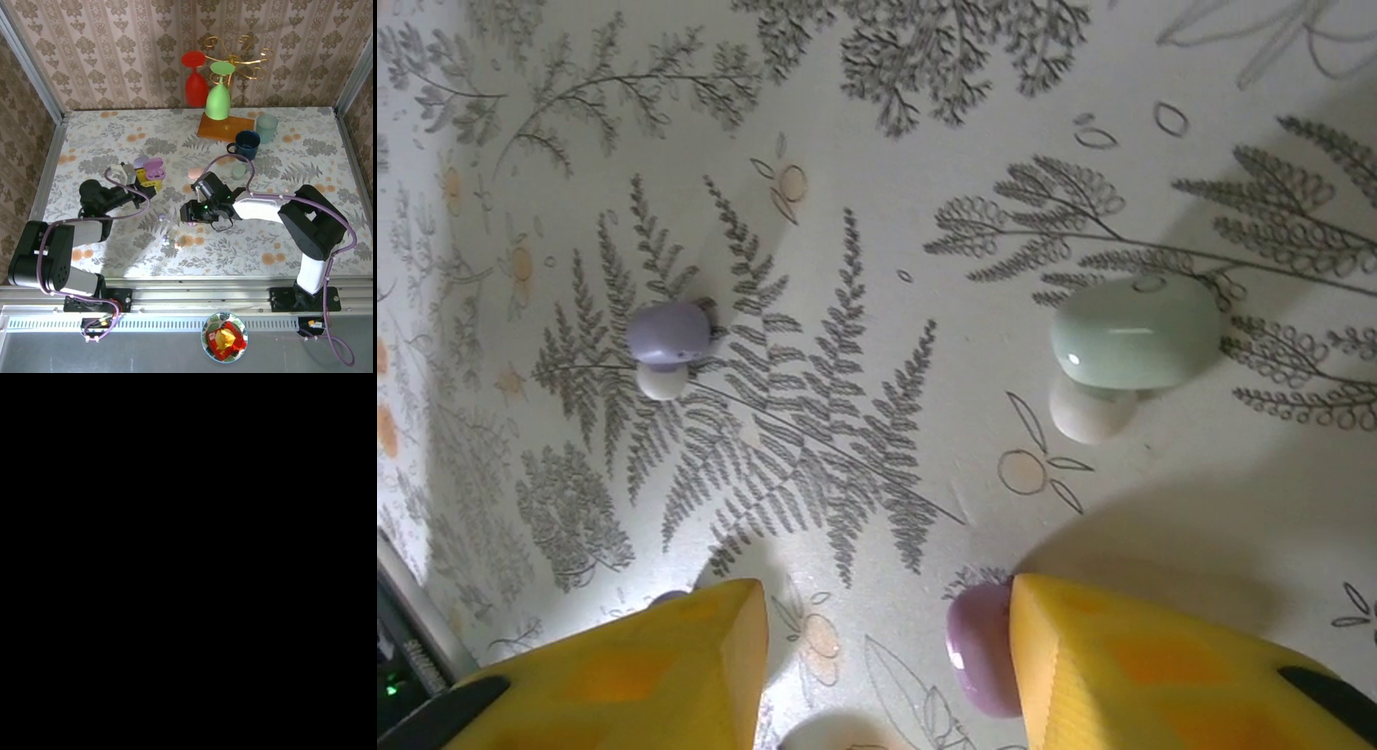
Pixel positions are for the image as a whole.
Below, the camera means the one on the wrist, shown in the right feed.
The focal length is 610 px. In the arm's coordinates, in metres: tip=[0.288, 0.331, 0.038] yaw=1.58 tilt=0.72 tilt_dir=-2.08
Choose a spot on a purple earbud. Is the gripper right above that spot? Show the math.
Purple earbud: pixel (979, 647)
Spot straight below the gripper: (968, 555)
Offset right in the image ≈ 0.007 m
Offset up in the image ≈ -0.013 m
Image right, in the arm's axes = (cos(yaw), sin(yaw)) = (cos(1.58), sin(1.58)) = (-0.009, 1.000)
Image up, in the arm's axes = (-sin(yaw), cos(yaw)) = (-1.000, -0.009)
Move = offset right · image right + offset up · image up = 0.007 · (-0.009, 1.000) + (-0.013) · (-1.000, -0.009) = (0.013, 0.007) m
Goal = tip + move = (0.288, 0.331) + (0.013, 0.007) = (0.301, 0.338) m
Length of the move = √(0.013² + 0.007²) = 0.015 m
Lined up (within 0.02 m)? 0.015 < 0.02, so yes
